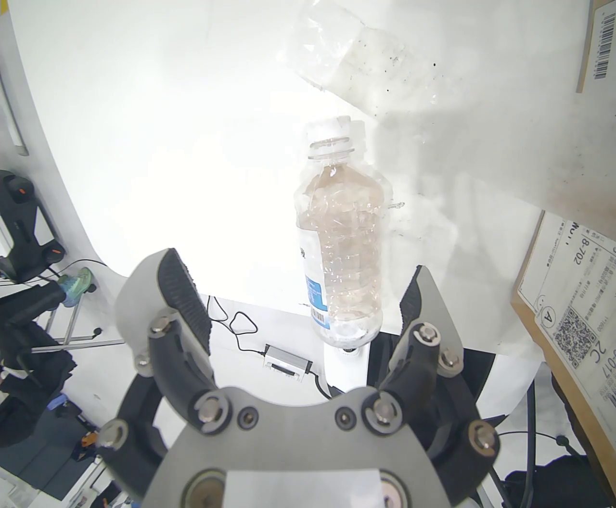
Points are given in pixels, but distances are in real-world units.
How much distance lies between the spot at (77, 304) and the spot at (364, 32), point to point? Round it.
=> 2.21 meters
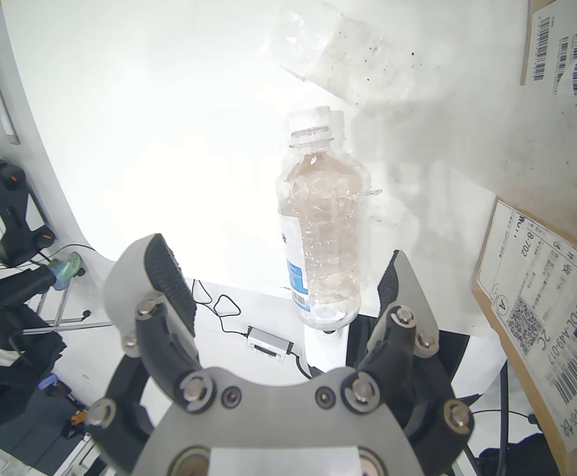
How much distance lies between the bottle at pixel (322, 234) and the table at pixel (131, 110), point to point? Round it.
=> 0.24 meters
